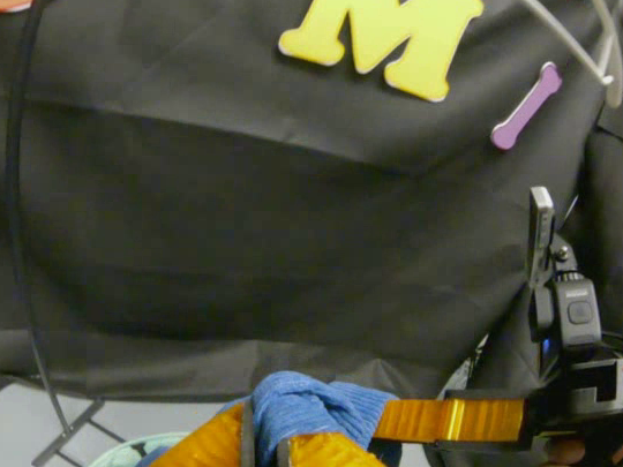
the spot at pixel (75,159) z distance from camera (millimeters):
480
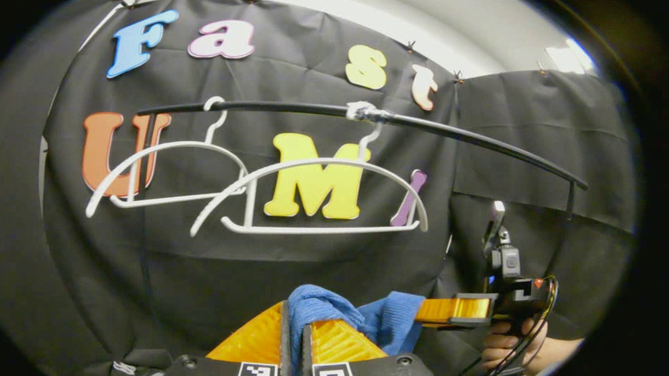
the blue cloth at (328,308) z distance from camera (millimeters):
116
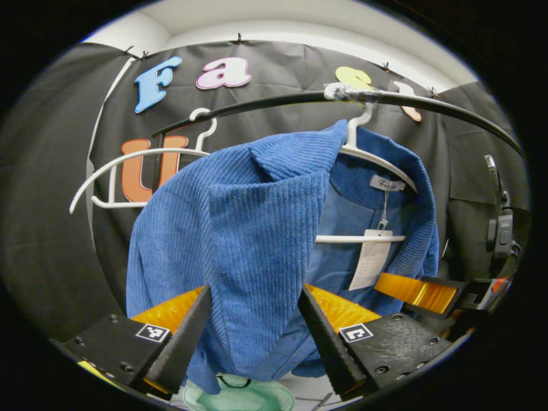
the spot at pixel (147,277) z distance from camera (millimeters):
116
